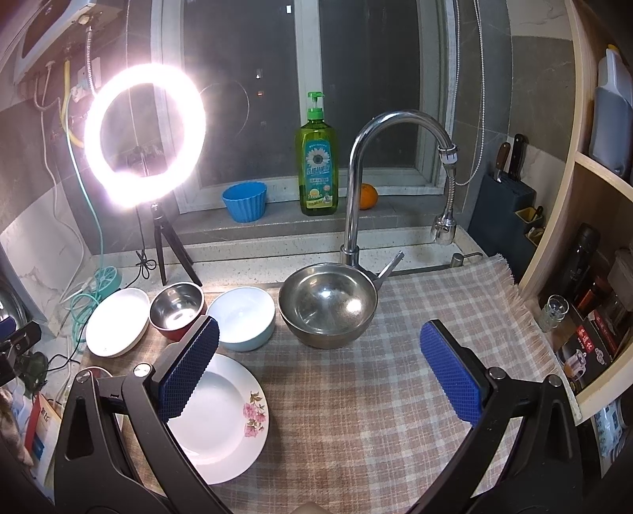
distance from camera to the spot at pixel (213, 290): 51 centimeters
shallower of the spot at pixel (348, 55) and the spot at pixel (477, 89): The spot at pixel (477, 89)
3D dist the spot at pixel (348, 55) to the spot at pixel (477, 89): 33 centimeters
